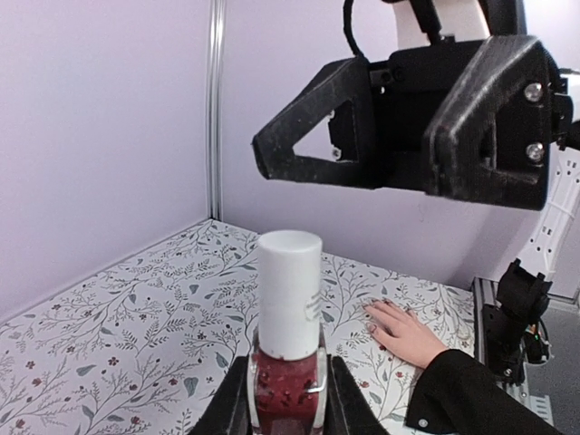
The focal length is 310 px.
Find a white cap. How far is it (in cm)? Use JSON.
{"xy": [288, 254], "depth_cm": 6.5}
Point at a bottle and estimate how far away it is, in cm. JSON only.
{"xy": [286, 366], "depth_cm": 7.0}
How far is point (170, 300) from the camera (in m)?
0.512
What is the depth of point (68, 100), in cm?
45.0
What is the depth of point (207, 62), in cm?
74.8
